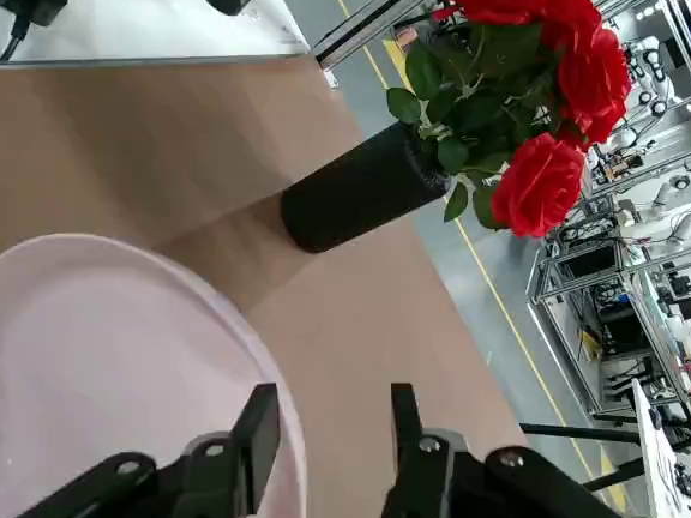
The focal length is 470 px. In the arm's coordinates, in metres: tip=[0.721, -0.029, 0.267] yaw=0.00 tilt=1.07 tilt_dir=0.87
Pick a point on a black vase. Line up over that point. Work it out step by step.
Black vase: pixel (384, 179)
Where the gripper would land: (39, 479)
Offset right in the picture ≈ 0.178 m
Offset up in the picture ≈ 0.292 m
Picture right, in the arm's axes = (cos(yaw), sin(yaw)) = (cos(0.00), sin(0.00)) = (1.000, 0.000)
Picture up, in the arm's axes = (-sin(yaw), cos(yaw)) = (0.000, 1.000)
Move = offset right × picture right + offset up × picture up = 0.178 × (1.000, 0.000) + 0.292 × (0.000, 1.000) = (0.178, 0.292) m
Target = tip + move = (0.721, -0.029) + (0.178, 0.292) = (0.899, 0.263) m
Length of the move = √(0.178² + 0.292²) = 0.342 m
Lined up before moving (within 0.02 m)? 0.342 ≥ 0.02, so no
